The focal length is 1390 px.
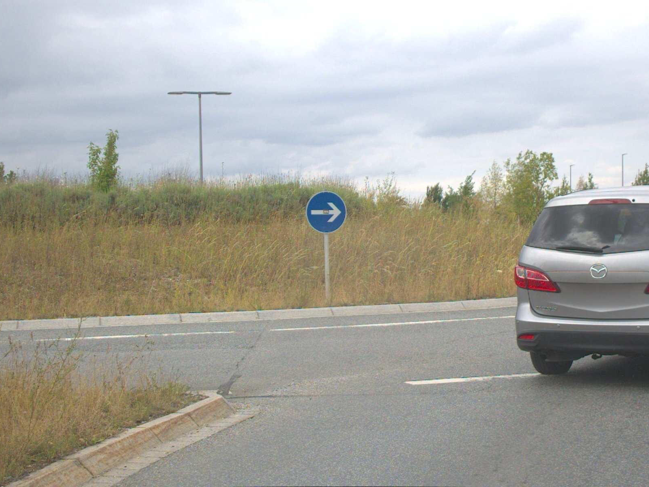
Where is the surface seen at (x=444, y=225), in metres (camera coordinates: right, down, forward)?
(2.35, -0.35, 27.16)

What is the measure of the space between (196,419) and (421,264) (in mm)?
13087

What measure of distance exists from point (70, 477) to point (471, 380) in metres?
4.98

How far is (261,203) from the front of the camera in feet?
85.7

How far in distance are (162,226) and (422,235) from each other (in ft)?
16.8

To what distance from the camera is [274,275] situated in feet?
68.9

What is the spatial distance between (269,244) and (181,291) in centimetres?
341

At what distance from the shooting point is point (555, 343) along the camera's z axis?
10838 mm

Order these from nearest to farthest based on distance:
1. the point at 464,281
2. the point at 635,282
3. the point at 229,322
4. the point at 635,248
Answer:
the point at 635,282 < the point at 635,248 < the point at 229,322 < the point at 464,281

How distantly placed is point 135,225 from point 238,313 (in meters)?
6.15

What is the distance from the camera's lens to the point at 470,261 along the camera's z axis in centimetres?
2324

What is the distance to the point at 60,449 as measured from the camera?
784 centimetres

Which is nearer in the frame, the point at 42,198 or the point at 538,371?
the point at 538,371

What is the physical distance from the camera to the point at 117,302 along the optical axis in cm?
1960

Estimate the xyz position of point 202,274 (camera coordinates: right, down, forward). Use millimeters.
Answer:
(-1859, 479, 21234)

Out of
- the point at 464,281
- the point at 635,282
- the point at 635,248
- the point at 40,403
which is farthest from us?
the point at 464,281

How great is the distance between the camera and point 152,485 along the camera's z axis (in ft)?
25.2

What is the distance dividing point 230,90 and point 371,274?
116ft

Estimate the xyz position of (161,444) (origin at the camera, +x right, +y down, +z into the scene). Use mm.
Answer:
(-1024, 1248, 8723)

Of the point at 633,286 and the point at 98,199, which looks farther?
the point at 98,199

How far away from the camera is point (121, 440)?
8513mm

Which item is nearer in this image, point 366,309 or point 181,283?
point 366,309

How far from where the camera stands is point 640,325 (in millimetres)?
10536
